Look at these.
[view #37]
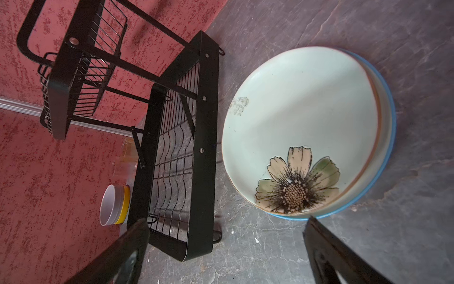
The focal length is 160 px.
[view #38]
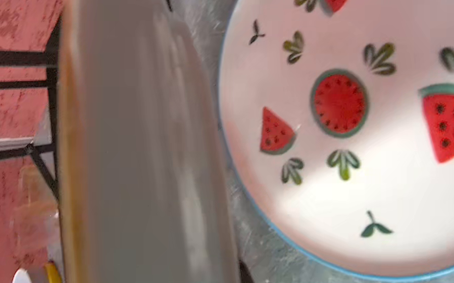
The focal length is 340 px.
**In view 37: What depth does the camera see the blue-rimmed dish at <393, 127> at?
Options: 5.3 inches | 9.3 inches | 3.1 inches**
5.3 inches

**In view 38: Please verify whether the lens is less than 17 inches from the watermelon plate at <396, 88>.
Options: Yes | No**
Yes

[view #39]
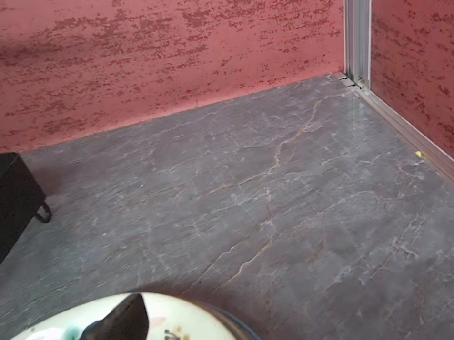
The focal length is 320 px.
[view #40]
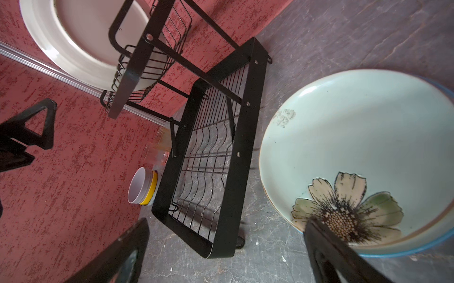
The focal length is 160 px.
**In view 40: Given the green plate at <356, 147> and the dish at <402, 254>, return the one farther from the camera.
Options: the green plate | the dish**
the green plate

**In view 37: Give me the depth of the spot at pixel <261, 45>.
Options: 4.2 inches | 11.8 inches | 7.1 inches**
11.8 inches

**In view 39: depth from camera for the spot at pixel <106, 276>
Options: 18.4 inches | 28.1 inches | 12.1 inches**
12.1 inches

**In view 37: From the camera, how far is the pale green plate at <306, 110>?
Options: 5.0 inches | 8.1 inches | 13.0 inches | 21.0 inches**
8.1 inches

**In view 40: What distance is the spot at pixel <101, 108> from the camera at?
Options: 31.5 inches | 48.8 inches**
31.5 inches

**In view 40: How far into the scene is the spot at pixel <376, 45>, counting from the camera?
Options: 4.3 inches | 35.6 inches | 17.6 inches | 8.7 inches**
8.7 inches

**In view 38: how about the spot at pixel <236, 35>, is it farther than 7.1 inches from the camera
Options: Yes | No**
Yes

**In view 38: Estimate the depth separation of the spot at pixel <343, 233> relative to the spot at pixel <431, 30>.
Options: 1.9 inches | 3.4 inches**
1.9 inches

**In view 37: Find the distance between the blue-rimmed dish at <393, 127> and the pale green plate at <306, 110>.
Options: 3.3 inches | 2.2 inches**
3.3 inches

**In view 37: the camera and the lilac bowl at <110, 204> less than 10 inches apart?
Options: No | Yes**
No

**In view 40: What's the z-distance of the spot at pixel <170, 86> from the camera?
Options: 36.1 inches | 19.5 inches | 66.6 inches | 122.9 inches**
19.5 inches

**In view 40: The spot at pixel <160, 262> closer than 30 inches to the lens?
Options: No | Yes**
Yes

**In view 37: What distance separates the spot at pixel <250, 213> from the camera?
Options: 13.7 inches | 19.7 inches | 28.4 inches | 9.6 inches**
9.6 inches

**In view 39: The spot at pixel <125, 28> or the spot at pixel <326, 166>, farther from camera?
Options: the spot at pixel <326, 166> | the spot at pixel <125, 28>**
the spot at pixel <125, 28>

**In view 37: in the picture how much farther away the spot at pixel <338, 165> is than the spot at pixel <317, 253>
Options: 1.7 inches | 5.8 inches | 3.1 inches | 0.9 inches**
3.1 inches

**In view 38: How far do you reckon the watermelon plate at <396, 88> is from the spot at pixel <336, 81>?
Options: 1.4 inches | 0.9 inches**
1.4 inches

